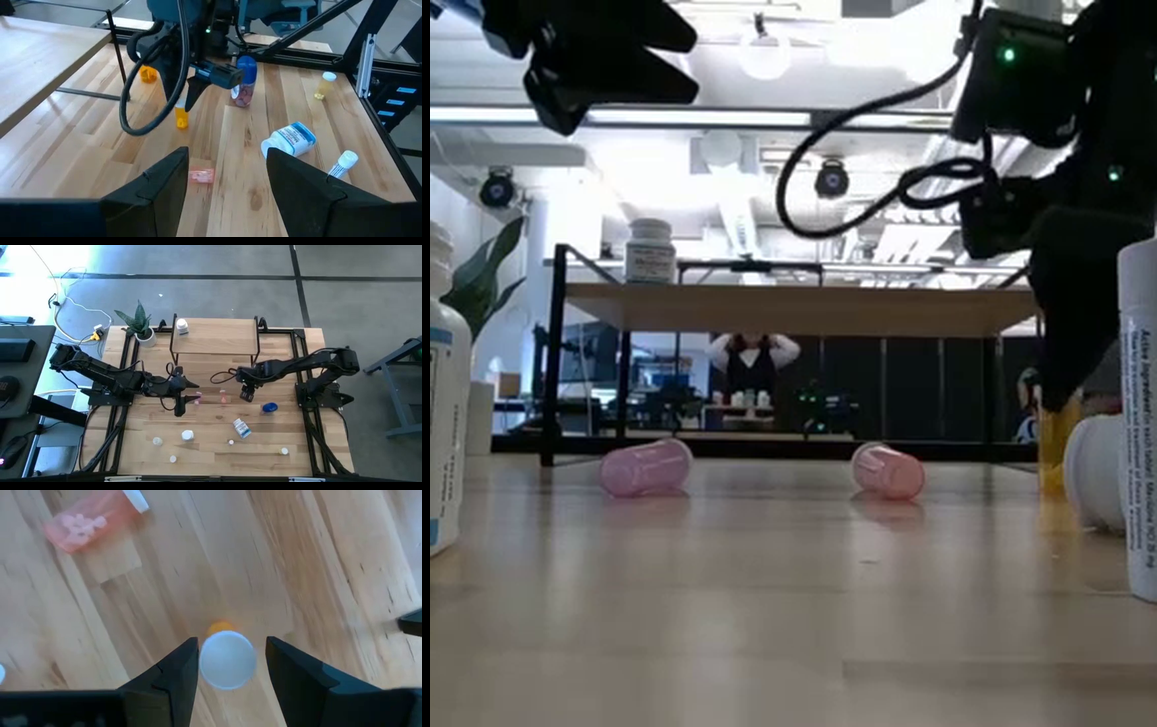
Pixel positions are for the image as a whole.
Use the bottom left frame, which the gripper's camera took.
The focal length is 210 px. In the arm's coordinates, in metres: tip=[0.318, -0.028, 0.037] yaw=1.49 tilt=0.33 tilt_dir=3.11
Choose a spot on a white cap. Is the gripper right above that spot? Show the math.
White cap: at (227, 659)
Going straight down, the gripper lands at: (236, 645)
Offset right in the picture ≈ -0.006 m
Offset up in the picture ≈ -0.003 m
Picture right, in the arm's axes = (cos(yaw), sin(yaw)) = (cos(1.49), sin(1.49)) = (0.081, 0.997)
Picture up, in the arm's axes = (-sin(yaw), cos(yaw)) = (-0.997, 0.081)
Move = offset right × picture right + offset up × picture up = -0.006 × (0.081, 0.997) + (-0.003) × (-0.997, 0.081) = (0.003, -0.006) m
Goal = tip + move = (0.318, -0.028) + (0.003, -0.006) = (0.321, -0.034) m
Length of the move = √(0.003² + (-0.006)²) = 0.007 m
Lined up (within 0.02 m)? 0.007 < 0.02, so yes
